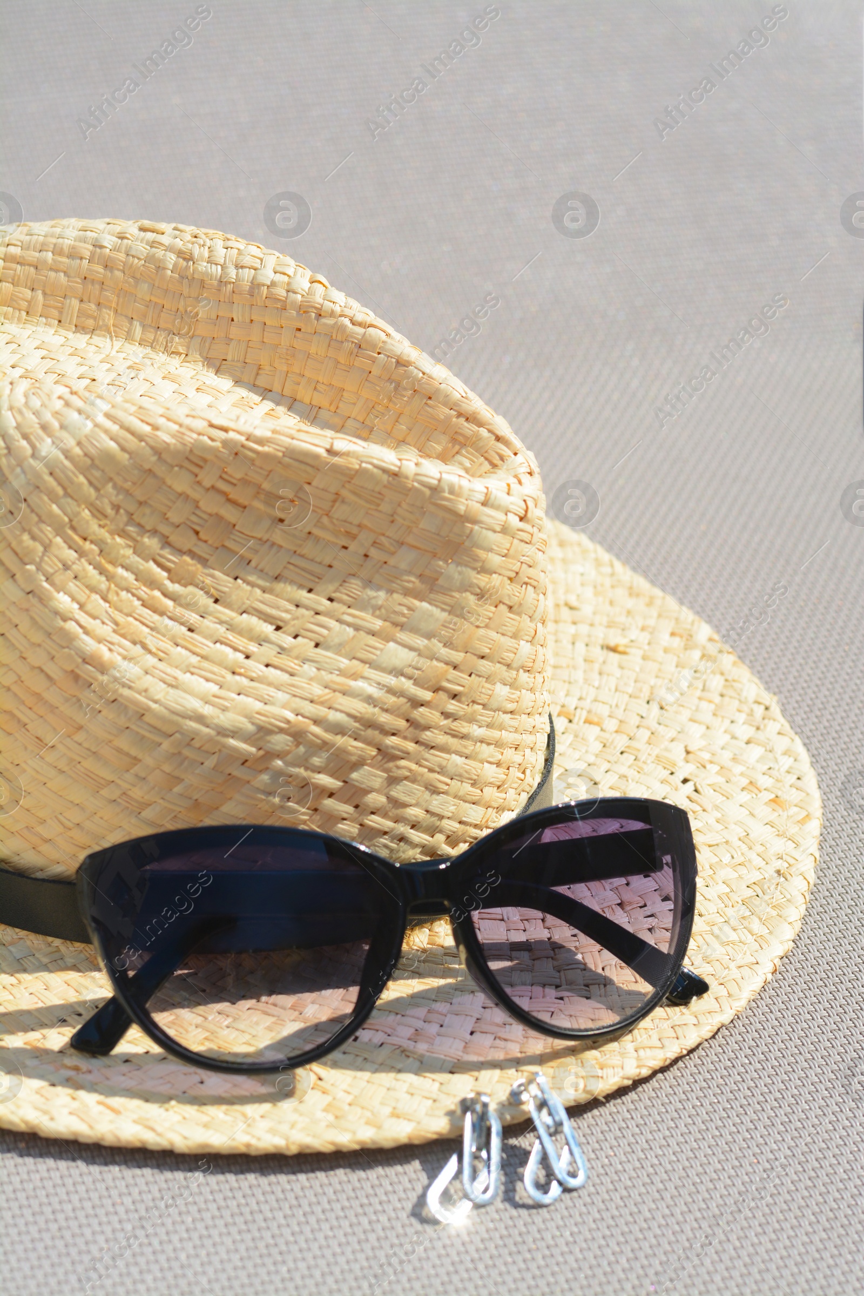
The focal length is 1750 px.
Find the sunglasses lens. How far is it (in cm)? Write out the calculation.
Position in the image: (242, 941)
Edge pixels: (98, 925), (367, 954)
Size in pixels = sqrt((367 - 98)^2 + (954 - 925)^2) = 271 px
True size: about 5.9 cm
Depth = focal length * true size / size in pixels = 1750 * 5.9 / 271 = 38.1 cm
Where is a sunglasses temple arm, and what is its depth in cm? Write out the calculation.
Position in the image: (140, 992)
Edge pixels: (79, 1051), (223, 918)
Size in pixels = sqrt((223 - 79)^2 + (1051 - 918)^2) = 196 px
True size: about 4.3 cm
Depth = focal length * true size / size in pixels = 1750 * 4.3 / 196 = 38.4 cm
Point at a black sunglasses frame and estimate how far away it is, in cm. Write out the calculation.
Position in the image: (399, 911)
Edge pixels: (99, 953), (694, 891)
Size in pixels = sqrt((694 - 99)^2 + (953 - 891)^2) = 598 px
True size: about 13.2 cm
Depth = focal length * true size / size in pixels = 1750 * 13.2 / 598 = 38.6 cm
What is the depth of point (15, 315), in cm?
44.9
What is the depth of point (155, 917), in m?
0.378
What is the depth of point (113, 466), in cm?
38.5
